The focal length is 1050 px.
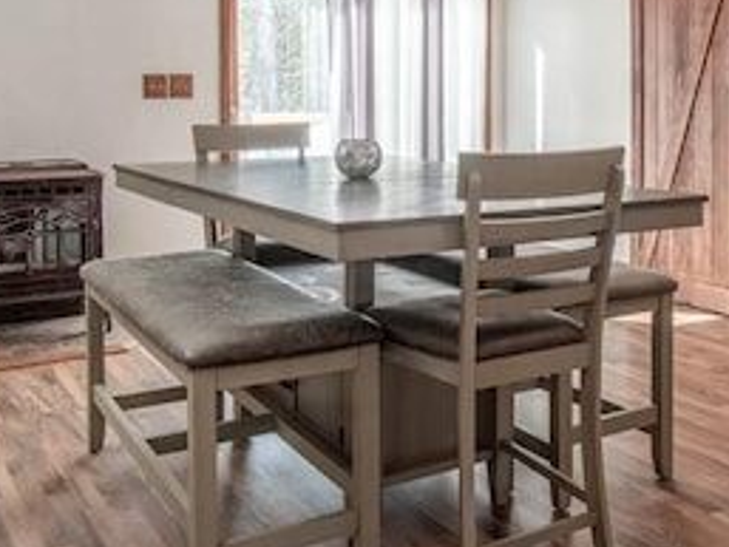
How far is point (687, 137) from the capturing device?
5229 millimetres

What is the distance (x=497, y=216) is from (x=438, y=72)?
402cm

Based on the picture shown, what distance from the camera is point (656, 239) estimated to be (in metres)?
5.56

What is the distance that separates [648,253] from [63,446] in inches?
131

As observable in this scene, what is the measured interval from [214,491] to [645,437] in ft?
5.06

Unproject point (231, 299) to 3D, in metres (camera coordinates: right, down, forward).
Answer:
(-0.31, 0.06, 2.66)

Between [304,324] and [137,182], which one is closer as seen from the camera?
[304,324]

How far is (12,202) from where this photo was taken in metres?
4.93

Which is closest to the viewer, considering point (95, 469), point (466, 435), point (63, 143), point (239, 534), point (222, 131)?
point (466, 435)

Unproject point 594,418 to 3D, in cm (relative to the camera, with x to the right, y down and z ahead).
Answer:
(52, 33, 236)

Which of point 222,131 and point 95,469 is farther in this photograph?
point 222,131

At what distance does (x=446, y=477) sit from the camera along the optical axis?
3080 millimetres

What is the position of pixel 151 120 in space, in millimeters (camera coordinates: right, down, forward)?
(-1074, -804, 5720)

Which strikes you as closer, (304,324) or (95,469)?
(304,324)

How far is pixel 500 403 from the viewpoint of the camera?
2.75 meters

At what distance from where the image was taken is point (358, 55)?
5998mm

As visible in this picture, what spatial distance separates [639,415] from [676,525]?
0.35 metres

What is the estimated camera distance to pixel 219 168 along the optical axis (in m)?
3.43

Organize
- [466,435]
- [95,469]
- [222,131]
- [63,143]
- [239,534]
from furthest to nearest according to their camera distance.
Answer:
[63,143] → [222,131] → [95,469] → [239,534] → [466,435]

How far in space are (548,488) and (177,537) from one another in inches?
38.4

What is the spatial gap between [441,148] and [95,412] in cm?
340

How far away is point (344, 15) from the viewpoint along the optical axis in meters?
5.95

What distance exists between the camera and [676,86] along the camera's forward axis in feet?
17.3
